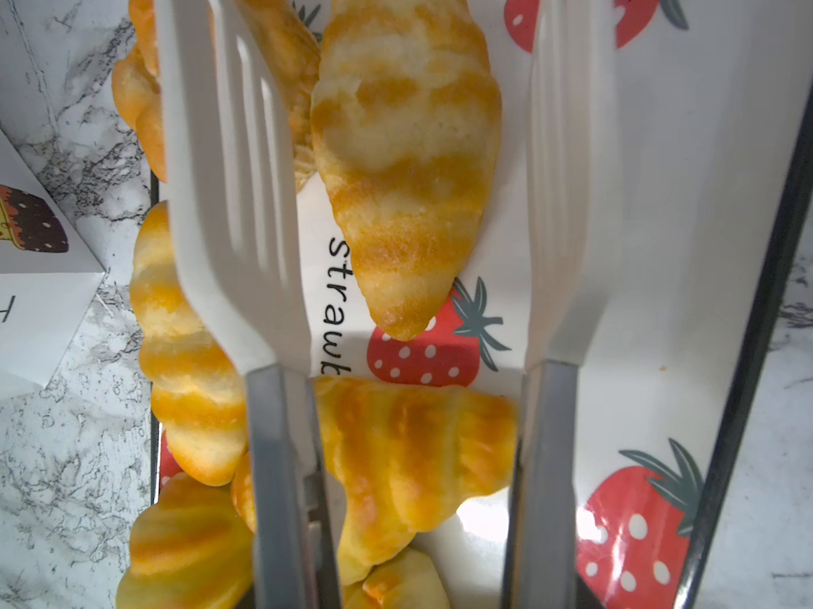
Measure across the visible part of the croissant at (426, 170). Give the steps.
Actual size ≈ 6.2 cm
Opposite edges: (317, 170), (495, 170)
Apparent size = 495 - 317 = 178 px
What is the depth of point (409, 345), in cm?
17.6
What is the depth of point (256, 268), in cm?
7.1
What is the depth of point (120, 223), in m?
0.23
